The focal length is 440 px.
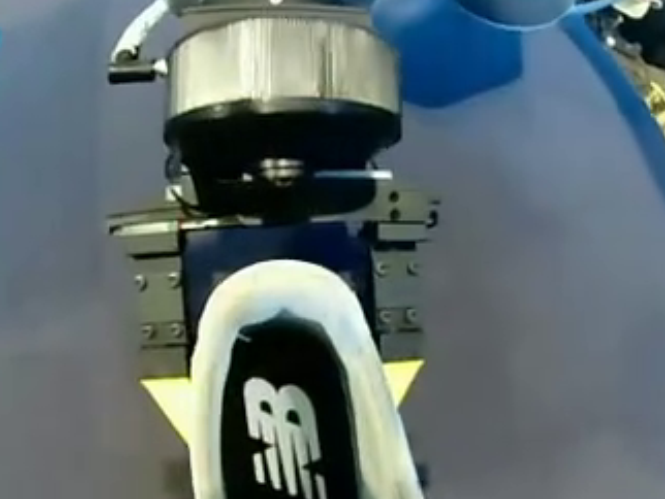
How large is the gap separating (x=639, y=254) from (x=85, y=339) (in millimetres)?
381

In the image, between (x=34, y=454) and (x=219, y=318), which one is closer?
(x=219, y=318)

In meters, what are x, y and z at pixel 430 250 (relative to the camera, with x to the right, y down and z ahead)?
(0.058, -0.001, 0.256)

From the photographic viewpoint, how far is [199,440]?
0.411 feet

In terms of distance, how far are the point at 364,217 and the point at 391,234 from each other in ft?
0.045

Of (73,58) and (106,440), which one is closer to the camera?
(106,440)

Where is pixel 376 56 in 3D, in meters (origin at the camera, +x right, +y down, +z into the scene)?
(0.012, -0.051, 0.107)

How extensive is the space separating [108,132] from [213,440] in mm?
247

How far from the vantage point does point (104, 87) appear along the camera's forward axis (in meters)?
0.300

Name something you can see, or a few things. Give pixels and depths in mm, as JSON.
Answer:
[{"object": "black insole", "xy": [281, 442], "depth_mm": 170}]

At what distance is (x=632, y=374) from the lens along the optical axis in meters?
0.236

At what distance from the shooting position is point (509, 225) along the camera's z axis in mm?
269

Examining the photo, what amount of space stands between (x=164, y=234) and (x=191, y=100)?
0.077m

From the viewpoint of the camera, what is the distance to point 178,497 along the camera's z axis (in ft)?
0.619

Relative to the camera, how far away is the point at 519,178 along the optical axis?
286 millimetres

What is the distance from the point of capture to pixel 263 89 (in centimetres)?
9.6

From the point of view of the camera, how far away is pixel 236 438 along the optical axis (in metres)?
0.164

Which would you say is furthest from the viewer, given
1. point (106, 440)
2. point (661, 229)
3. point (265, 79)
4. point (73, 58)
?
point (73, 58)
